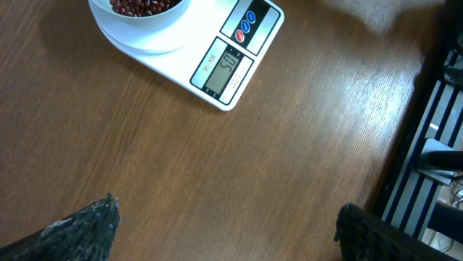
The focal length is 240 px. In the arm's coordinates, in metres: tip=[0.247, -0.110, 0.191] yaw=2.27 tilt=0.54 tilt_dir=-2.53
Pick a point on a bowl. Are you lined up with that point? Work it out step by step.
Bowl: at (156, 22)
Spot straight below the gripper: (223, 171)
Error right in the image ~ -0.069 m
Error up in the image ~ 0.154 m
Image right, in the arm's axes = (cos(yaw), sin(yaw)) = (cos(2.27), sin(2.27)) = (-0.644, 0.765)
Image up, in the arm's axes = (-sin(yaw), cos(yaw)) = (-0.765, -0.644)
Move = error right * image right + error up * image up = -0.069 * (-0.644, 0.765) + 0.154 * (-0.765, -0.644) = (-0.073, -0.152) m
Goal = tip + move = (0.247, -0.110) + (-0.073, -0.152) = (0.174, -0.262) m
Distance to move = sqrt((-0.073)**2 + (-0.152)**2) = 0.169 m
Lined up (within 0.02 m)? 0.169 >= 0.02, so no
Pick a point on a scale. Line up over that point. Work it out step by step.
Scale: at (206, 51)
Spot straight below the gripper: (223, 171)
Error right in the image ~ -0.022 m
Error up in the image ~ 0.145 m
Image right, in the arm's axes = (cos(yaw), sin(yaw)) = (cos(2.27), sin(2.27)) = (-0.644, 0.765)
Image up, in the arm's axes = (-sin(yaw), cos(yaw)) = (-0.765, -0.644)
Move = error right * image right + error up * image up = -0.022 * (-0.644, 0.765) + 0.145 * (-0.765, -0.644) = (-0.097, -0.110) m
Goal = tip + move = (0.247, -0.110) + (-0.097, -0.110) = (0.150, -0.220) m
Distance to move = sqrt((-0.097)**2 + (-0.110)**2) = 0.147 m
Already lined up (within 0.02 m)? 0.147 >= 0.02, so no
